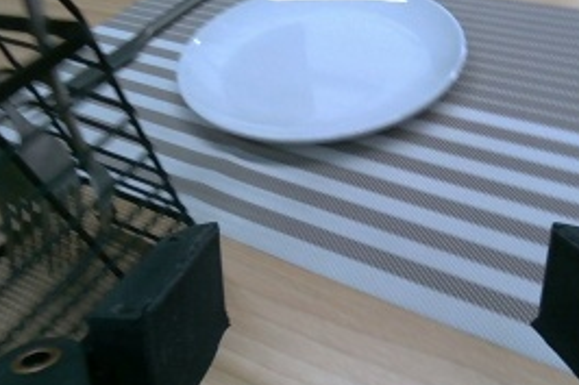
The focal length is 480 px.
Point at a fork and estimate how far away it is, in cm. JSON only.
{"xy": [46, 159], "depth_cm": 19.5}
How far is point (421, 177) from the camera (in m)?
0.27
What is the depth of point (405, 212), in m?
0.25
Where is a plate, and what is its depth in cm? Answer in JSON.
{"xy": [321, 57], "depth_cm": 34.6}
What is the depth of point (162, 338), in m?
0.07
